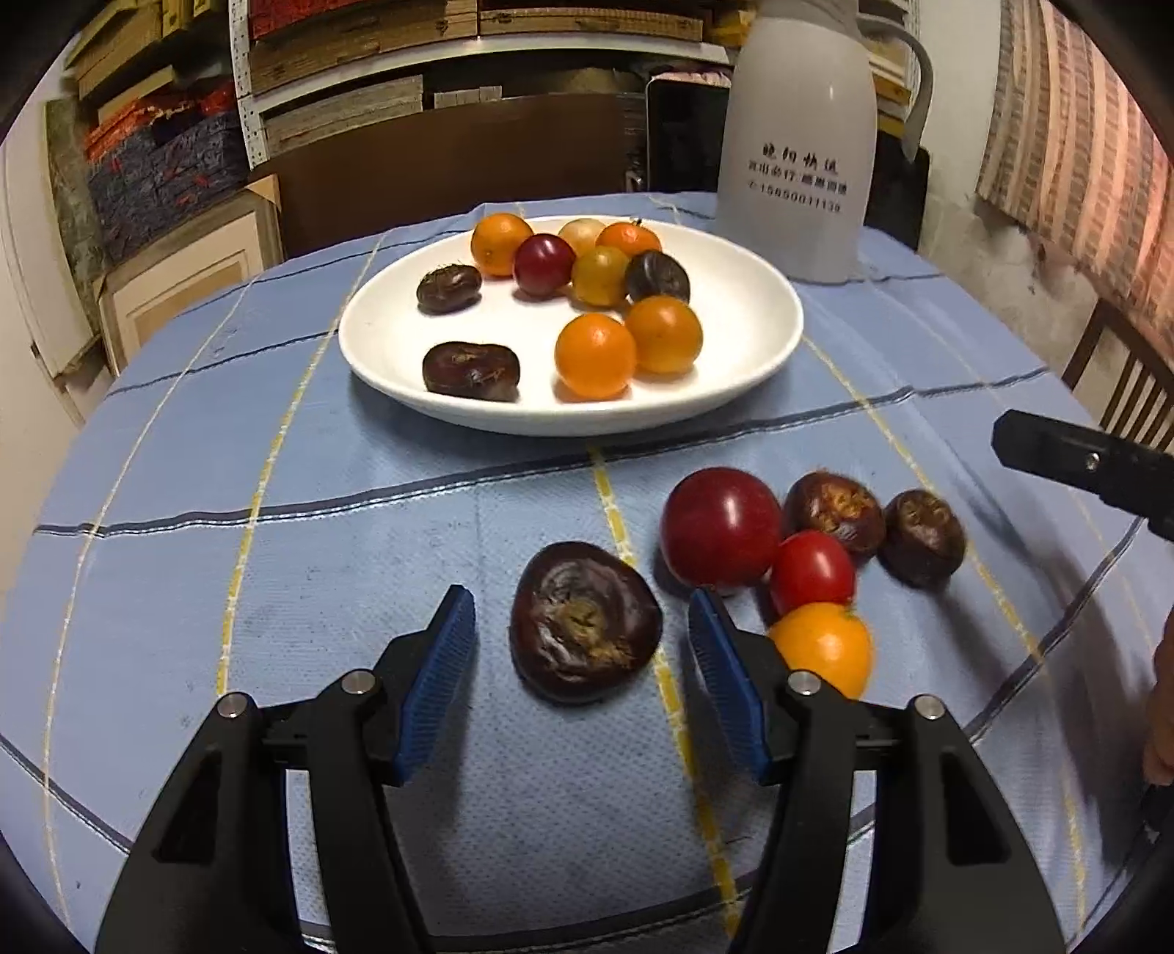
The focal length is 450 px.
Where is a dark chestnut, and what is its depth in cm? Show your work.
Location: (586, 623)
Opposite edges: (516, 592), (646, 666)
Size in the image = sqrt((646 - 516)**2 + (666 - 592)**2) = 150 px
Real size ~ 4.1 cm
Distance from the camera = focal length * real size / size in the image = 450 * 4.1 / 150 = 12.3 cm
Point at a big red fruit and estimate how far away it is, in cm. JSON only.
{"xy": [723, 525], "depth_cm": 12.1}
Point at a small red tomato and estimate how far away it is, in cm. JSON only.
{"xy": [811, 572], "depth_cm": 11.8}
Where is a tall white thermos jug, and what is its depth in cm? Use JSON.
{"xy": [796, 147], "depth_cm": 24.2}
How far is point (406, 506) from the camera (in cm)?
17.0
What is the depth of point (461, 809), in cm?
9.8
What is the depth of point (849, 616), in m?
0.098
